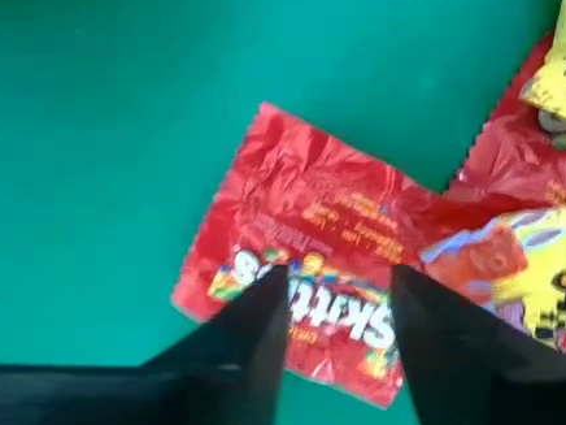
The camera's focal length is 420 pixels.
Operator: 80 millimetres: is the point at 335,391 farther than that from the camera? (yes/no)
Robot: Yes
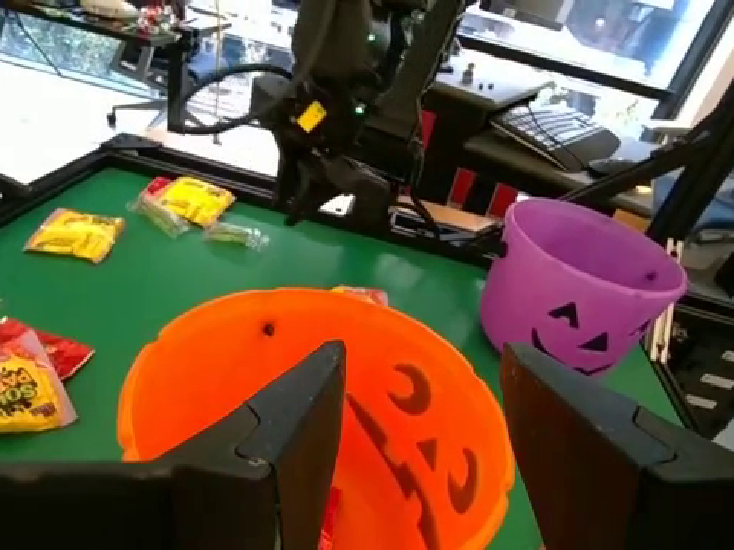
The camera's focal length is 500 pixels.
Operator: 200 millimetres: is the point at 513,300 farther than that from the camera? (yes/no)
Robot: Yes
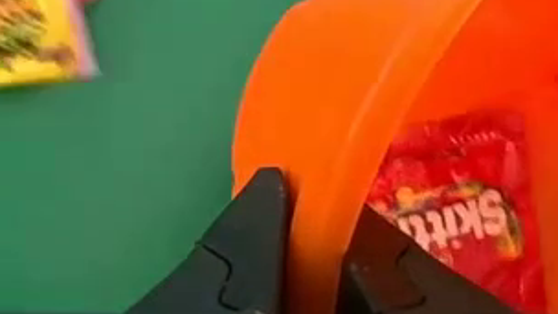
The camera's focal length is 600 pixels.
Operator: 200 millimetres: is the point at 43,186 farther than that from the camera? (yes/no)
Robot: Yes
